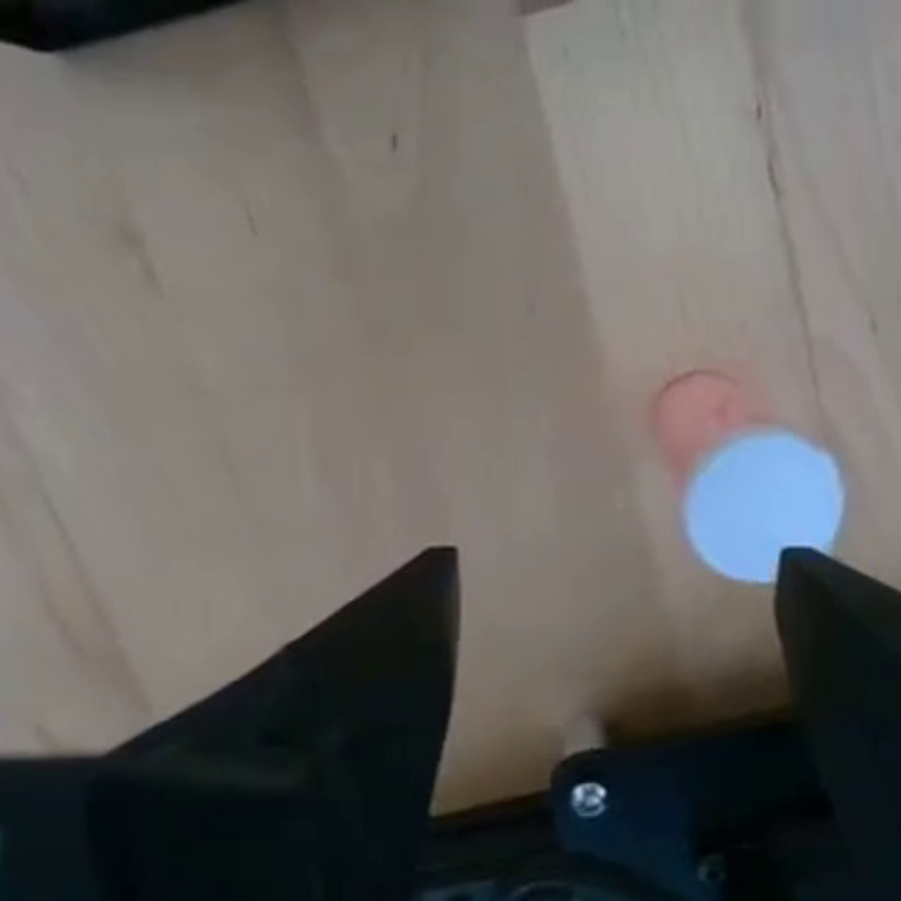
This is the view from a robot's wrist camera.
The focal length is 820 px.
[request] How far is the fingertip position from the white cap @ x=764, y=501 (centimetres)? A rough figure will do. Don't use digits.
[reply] Four centimetres
